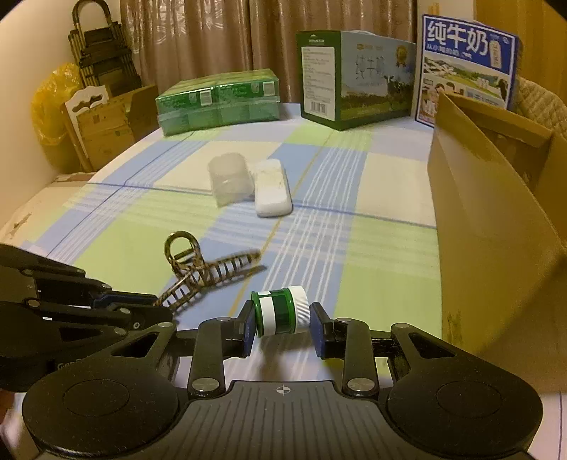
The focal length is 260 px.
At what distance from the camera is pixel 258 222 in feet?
0.922

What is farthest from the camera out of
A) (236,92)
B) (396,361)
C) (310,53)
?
(236,92)

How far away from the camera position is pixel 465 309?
0.436ft

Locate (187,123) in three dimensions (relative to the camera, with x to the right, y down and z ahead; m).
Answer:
(-0.208, -0.262, 0.504)

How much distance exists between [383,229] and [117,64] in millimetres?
2041

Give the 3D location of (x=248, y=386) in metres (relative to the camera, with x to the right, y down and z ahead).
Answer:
(-0.008, 0.034, 0.057)

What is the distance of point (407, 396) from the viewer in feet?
0.163

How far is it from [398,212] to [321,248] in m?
0.110

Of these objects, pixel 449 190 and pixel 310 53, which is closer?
pixel 449 190

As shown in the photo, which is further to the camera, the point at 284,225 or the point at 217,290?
the point at 284,225

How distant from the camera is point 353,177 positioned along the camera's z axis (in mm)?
340

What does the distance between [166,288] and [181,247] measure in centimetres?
5.4

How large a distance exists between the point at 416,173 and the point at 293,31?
1274 millimetres

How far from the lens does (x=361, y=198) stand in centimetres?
30.3

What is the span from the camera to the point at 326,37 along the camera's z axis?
1.196 ft

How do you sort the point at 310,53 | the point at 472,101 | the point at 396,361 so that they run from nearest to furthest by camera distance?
1. the point at 396,361
2. the point at 472,101
3. the point at 310,53

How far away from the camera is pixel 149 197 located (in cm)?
33.7

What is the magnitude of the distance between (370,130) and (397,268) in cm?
36.6

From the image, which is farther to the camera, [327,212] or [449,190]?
[327,212]

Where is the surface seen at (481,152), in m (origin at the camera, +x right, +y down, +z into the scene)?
(0.131, -0.062, 0.133)

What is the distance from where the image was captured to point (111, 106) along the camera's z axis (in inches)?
34.65

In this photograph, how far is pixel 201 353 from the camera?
72 millimetres

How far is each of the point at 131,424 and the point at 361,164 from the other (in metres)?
0.394
